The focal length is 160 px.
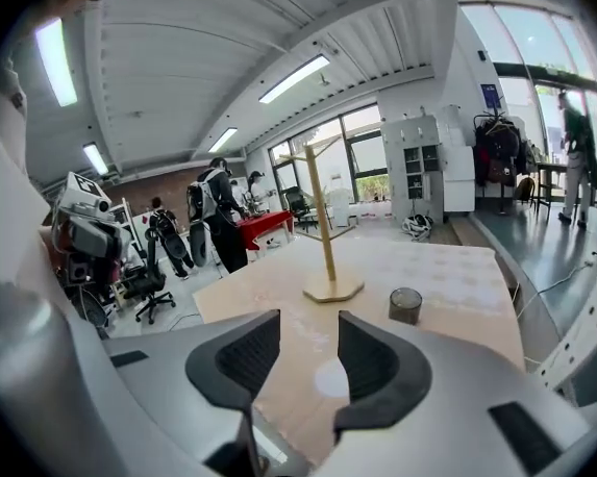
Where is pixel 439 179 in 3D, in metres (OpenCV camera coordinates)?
(2.206, -0.939, 1.858)

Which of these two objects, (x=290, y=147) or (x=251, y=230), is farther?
(x=290, y=147)

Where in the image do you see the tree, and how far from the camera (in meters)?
(324,244), 0.362 meters

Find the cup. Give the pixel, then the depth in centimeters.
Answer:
(404, 303), 20.8 centimeters

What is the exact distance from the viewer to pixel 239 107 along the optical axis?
244.4 cm

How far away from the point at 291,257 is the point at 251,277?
0.171m

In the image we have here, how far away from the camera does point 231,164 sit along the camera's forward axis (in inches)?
180.13

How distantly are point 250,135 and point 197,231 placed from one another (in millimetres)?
3889

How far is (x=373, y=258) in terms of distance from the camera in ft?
1.495

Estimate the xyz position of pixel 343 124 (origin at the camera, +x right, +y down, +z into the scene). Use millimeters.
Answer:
(993, -2637, 3065)

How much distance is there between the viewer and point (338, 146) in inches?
130.89

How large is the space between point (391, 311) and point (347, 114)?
411.0cm

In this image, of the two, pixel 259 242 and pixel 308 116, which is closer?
pixel 259 242

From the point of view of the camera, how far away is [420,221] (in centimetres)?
202.8

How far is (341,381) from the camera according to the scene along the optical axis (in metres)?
0.168

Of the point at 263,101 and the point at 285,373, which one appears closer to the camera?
the point at 285,373

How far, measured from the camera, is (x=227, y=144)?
4.008 m

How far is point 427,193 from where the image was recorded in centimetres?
198.3

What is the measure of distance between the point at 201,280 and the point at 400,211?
3697mm
